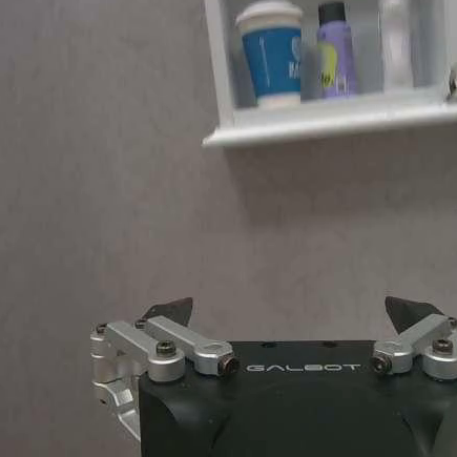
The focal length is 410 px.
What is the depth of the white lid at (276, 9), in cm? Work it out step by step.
Physical span ~ 7.1 cm
Opposite edges: (241, 13), (298, 7)
Apparent span = sqrt((298 - 241)**2 + (13 - 7)**2) = 57 px
Depth = focal length * physical span / apparent span = 410 * 7.1 / 57 = 51.1 cm
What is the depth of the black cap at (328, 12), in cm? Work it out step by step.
Physical span ~ 3.3 cm
Opposite edges: (319, 15), (344, 9)
Apparent span = sqrt((344 - 319)**2 + (15 - 9)**2) = 26 px
Depth = focal length * physical span / apparent span = 410 * 3.3 / 26 = 52.0 cm
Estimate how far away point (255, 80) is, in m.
0.532
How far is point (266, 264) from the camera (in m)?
0.650
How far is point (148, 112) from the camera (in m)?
0.626
